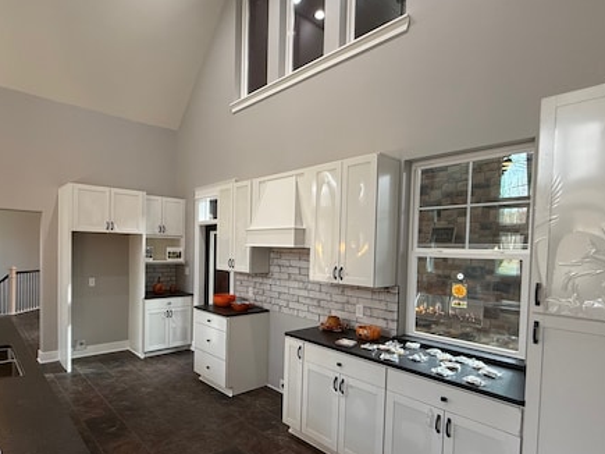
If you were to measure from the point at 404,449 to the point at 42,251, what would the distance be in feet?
16.7

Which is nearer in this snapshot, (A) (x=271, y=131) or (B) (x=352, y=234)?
(B) (x=352, y=234)

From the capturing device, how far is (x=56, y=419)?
134 centimetres

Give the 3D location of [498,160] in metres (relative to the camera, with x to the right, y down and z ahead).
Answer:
(1.38, -0.45, 2.83)

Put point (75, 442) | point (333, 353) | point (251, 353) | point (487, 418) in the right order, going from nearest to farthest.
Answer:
1. point (75, 442)
2. point (487, 418)
3. point (333, 353)
4. point (251, 353)

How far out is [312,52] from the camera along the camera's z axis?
4.24 meters

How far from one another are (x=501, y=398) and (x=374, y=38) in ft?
9.75

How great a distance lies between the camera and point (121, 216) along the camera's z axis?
192 inches

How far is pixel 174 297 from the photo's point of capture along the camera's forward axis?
5.20m

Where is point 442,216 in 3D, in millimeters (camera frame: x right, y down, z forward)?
(1110, -61, 3084)

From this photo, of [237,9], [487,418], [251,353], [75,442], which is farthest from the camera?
[237,9]

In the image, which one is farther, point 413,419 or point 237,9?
point 237,9

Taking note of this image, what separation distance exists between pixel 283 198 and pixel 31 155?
3.69 meters

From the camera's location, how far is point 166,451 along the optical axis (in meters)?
2.66

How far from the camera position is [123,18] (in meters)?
4.62

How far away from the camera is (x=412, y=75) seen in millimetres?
3170

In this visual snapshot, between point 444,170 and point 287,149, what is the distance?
177 centimetres

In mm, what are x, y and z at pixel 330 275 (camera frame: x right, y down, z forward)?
(228, 456, 3268)

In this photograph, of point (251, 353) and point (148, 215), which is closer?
point (251, 353)

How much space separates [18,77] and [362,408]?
5.62 meters

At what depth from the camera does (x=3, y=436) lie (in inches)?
46.1

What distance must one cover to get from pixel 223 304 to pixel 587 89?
151 inches

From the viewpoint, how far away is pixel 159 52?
516cm
